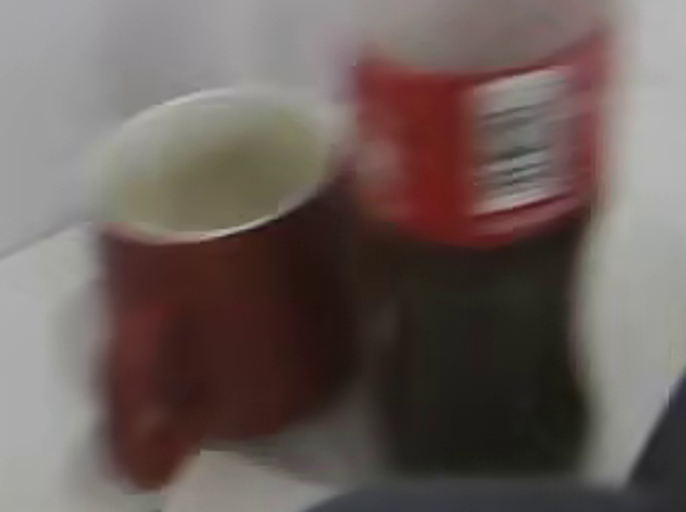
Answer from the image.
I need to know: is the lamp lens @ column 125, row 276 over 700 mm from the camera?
not in frame

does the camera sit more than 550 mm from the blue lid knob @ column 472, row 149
not found

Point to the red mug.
column 213, row 279

